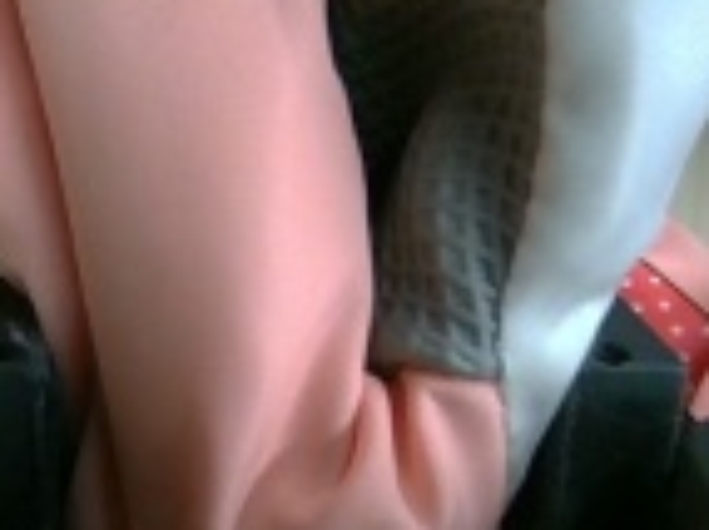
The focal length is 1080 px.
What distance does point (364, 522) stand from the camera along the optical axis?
0.240ft

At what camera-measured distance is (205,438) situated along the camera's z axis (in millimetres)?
72

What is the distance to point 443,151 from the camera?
75mm

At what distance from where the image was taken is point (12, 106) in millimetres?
73

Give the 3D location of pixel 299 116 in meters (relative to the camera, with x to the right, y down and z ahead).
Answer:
(-0.004, -0.010, 0.070)

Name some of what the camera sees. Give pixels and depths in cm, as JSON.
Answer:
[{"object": "glove", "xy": [200, 111], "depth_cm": 6.8}]

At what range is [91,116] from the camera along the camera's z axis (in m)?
0.069

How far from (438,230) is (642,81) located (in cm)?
1.6

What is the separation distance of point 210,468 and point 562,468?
0.083 feet

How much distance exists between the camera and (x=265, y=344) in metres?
0.070

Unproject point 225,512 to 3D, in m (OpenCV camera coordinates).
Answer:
(-0.009, 0.017, 0.073)

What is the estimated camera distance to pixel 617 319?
0.085 m

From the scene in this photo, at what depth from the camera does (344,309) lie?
73 millimetres
